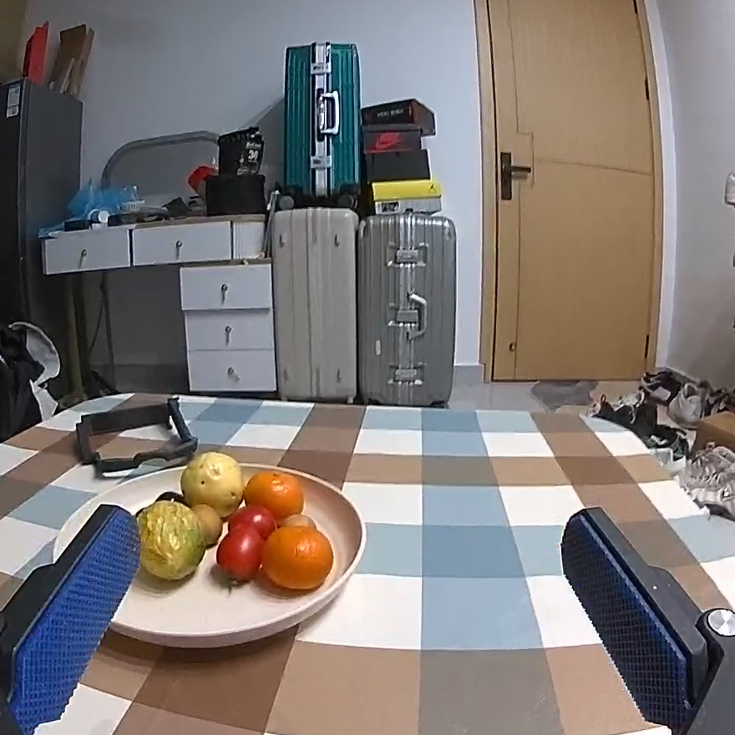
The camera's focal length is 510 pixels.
From the camera's own point of view, is the red tomato at (241, 549) toward its right or left?
[1] right
[2] left
2
Which half of the photo, left or right, would you crop off to keep the part of the plate at (200, 610)?
[1] left
[2] right
2
Suppose the plate at (200, 610) gets flicked horizontally so it leaves the picture as soon as possible. Does it go left or right?
[1] left
[2] right
1
In a horizontally flipped, selfie-style version of this photo, is the red tomato at (241, 549) on the right or left?
[1] right
[2] left
1
